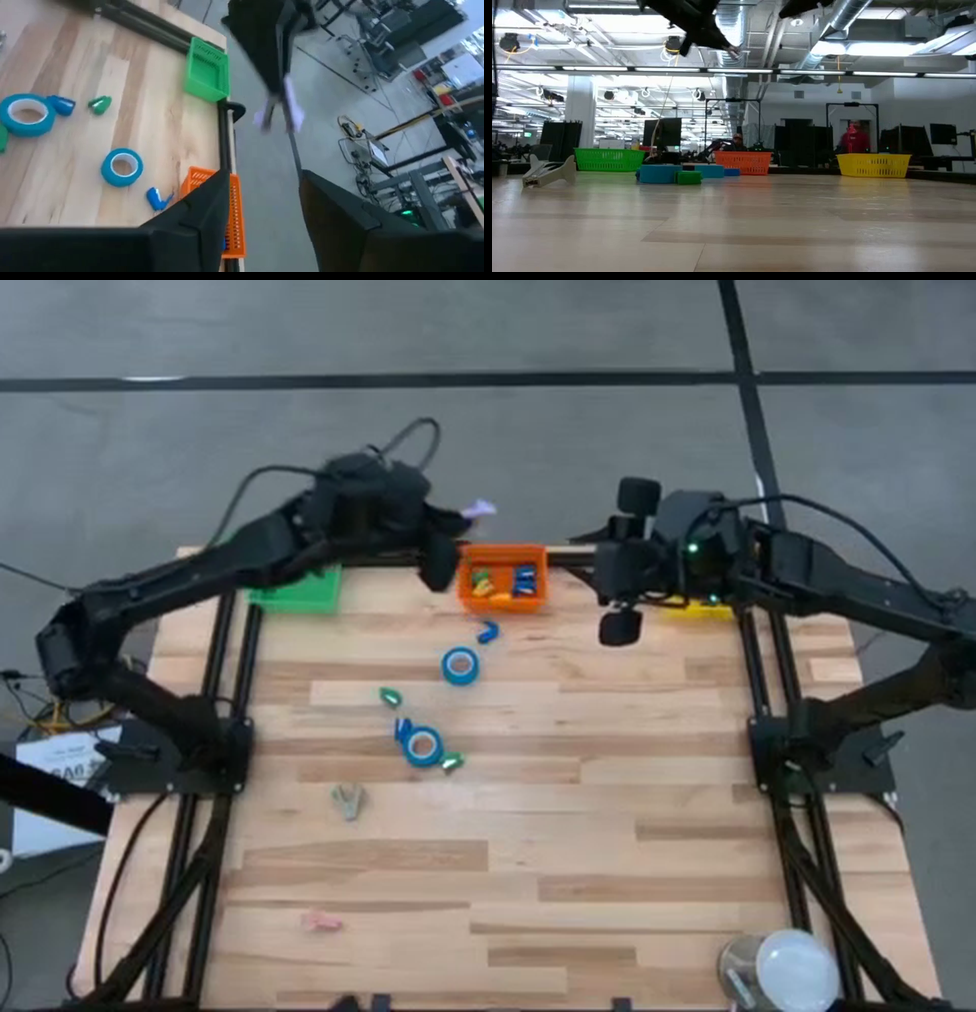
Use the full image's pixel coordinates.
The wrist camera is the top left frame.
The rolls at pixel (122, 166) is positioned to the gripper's left.
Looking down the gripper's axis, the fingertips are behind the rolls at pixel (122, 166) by 283 mm.
